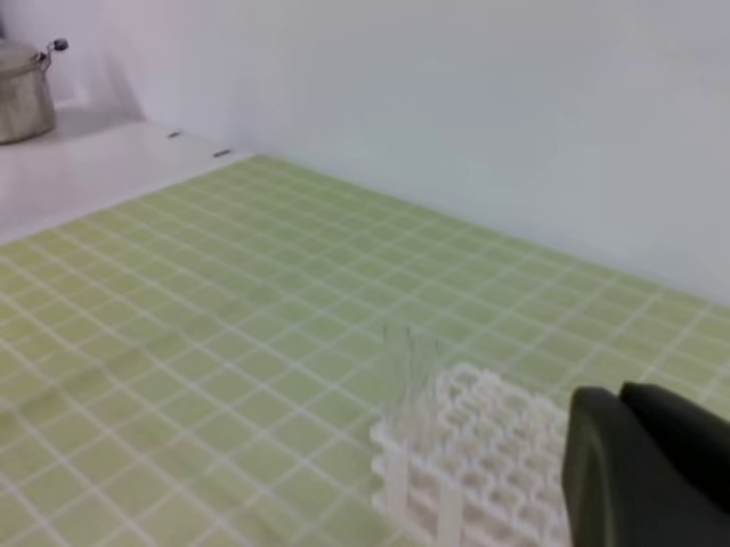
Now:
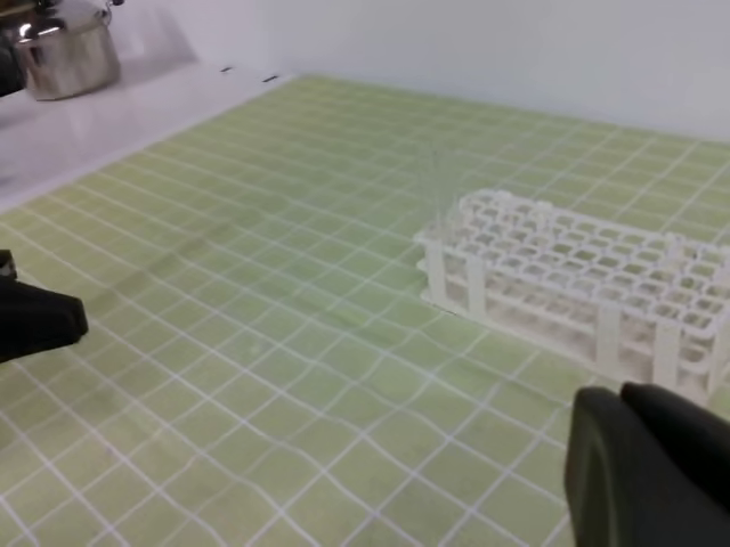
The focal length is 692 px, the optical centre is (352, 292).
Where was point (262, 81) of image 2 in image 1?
[212, 155]
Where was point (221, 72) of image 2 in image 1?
[168, 137]
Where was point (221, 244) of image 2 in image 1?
[124, 379]
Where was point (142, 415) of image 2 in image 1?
out of view
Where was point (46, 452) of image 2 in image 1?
out of view
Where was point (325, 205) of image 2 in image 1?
[264, 336]
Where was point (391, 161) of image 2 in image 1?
[350, 283]
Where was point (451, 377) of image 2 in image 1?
out of view
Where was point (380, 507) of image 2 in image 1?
out of view
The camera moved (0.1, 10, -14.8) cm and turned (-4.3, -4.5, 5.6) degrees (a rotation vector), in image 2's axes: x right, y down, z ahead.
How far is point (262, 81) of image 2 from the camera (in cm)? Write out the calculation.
In image 1: (212, 155)
Lens distortion: small
Corrected for the turn = (212, 155) rotated by (4.3, 4.5, -5.6) degrees = (251, 114)
Disparity in y = 114 - 81 = 33 px
Pixels from centre = 114 - 292 = -178 px
Depth = (focal length * move down - pixels from centre * move ahead) / disparity = (692 * 10 - (-178) * (-14.8)) / 33 = (6920 - 2634.4) / 33 = 4285.6 / 33 = 129.9 cm
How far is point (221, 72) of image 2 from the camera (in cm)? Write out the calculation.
In image 1: (168, 137)
Lens distortion: small
Corrected for the turn = (168, 137) rotated by (4.3, 4.5, -5.6) degrees = (206, 101)
Disparity in y = 101 - 72 = 29 px
Pixels from centre = 101 - 292 = -191 px
Depth = (focal length * move down - pixels from centre * move ahead) / disparity = (692 * 10 - (-191) * (-14.8)) / 29 = (6920 - 2826.8) / 29 = 4093.2 / 29 = 141.1 cm
